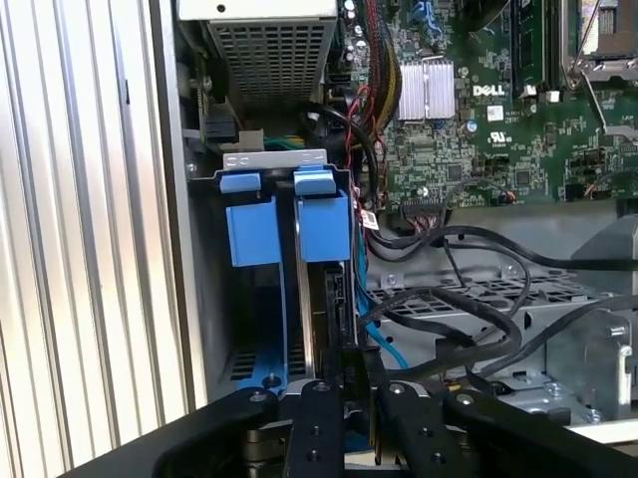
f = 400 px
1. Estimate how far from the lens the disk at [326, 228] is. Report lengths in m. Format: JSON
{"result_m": 0.167}
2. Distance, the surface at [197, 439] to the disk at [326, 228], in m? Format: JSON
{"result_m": 0.100}
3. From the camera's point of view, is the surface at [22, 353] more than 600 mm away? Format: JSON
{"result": false}
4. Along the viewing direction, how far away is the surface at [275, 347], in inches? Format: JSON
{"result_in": 10.2}
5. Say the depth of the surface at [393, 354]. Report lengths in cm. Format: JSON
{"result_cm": 22.5}
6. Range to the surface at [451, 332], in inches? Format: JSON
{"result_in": 9.6}
